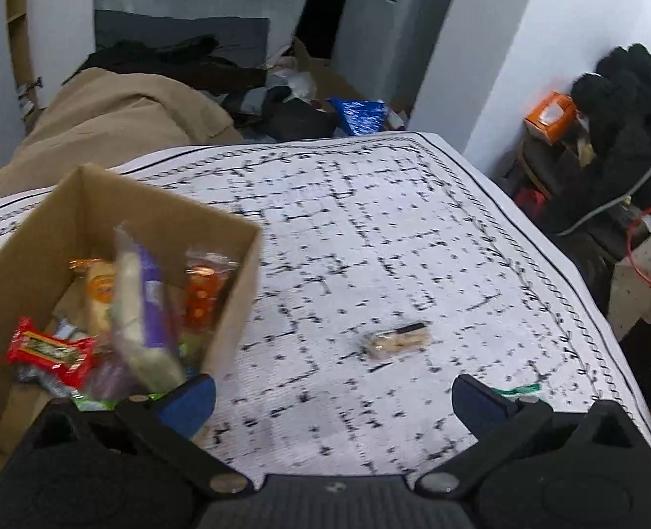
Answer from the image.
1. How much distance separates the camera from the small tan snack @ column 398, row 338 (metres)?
0.264 metres
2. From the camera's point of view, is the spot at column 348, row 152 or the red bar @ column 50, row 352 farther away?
The spot at column 348, row 152
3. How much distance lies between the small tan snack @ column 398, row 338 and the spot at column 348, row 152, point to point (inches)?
10.8 inches
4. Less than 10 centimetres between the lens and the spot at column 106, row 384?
No
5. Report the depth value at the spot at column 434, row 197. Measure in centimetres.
43.0 centimetres
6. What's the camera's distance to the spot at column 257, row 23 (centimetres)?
148.8 centimetres
